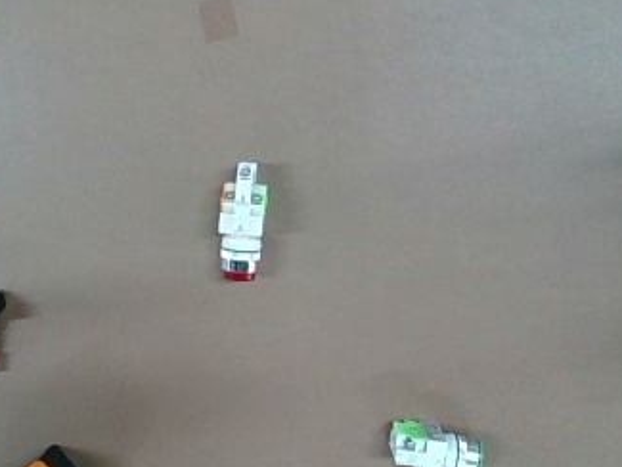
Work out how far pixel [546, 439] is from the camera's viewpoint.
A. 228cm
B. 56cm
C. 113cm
B.
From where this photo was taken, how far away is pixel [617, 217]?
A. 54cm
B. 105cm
A.
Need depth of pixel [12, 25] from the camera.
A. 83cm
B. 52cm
B.
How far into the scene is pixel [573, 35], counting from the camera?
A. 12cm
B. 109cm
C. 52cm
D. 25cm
C.
